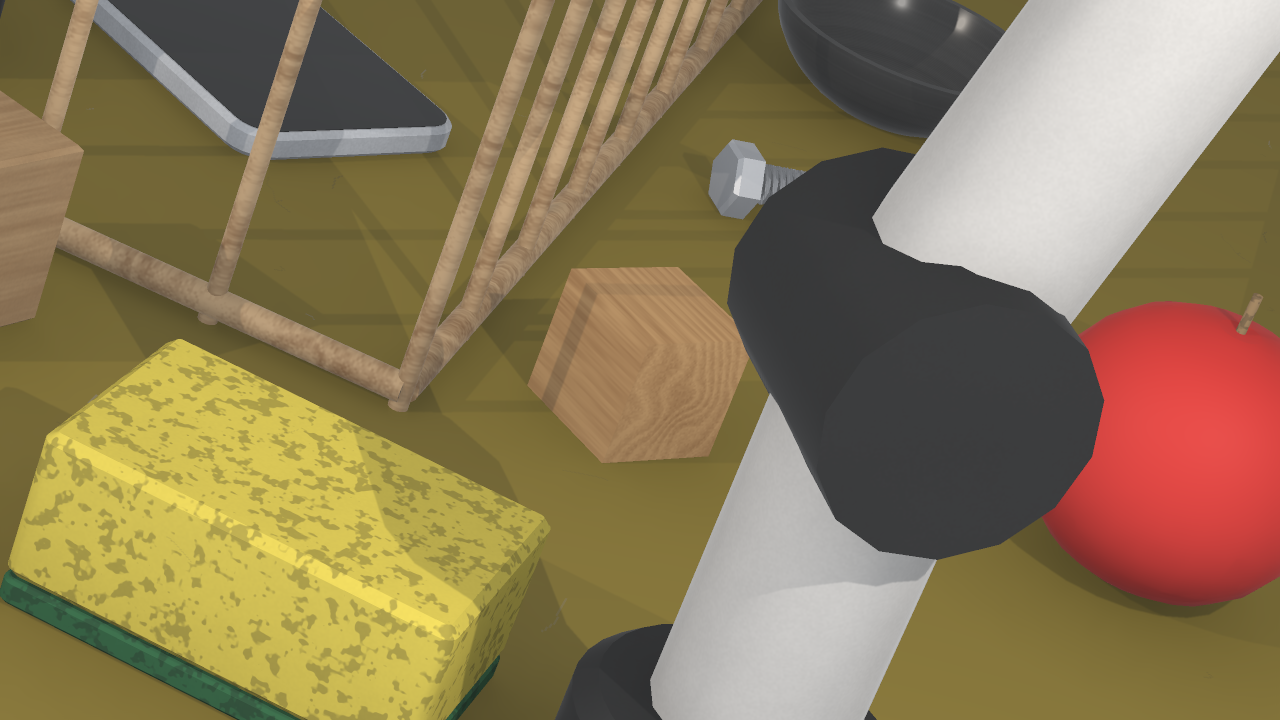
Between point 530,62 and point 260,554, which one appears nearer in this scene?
point 260,554

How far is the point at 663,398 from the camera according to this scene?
29.84 inches

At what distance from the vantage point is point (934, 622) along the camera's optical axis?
0.747 m

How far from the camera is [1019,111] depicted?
547mm

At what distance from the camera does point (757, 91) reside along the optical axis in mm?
1000

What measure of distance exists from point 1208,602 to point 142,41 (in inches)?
12.38

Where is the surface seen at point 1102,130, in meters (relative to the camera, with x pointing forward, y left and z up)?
(0.543, -0.077, 0.038)

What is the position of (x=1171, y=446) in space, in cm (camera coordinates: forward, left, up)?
(75.2, -12.3, -2.0)

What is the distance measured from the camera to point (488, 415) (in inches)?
29.91

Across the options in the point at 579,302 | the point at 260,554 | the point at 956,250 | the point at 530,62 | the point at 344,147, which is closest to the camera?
the point at 956,250

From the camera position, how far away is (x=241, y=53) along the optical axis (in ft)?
2.856

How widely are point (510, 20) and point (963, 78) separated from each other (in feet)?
0.513

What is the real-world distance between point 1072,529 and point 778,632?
203 mm

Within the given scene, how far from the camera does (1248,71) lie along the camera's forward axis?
0.545m

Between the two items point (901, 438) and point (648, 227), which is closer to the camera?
point (901, 438)

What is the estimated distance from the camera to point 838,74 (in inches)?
38.76

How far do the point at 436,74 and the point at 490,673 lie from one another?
0.306 meters
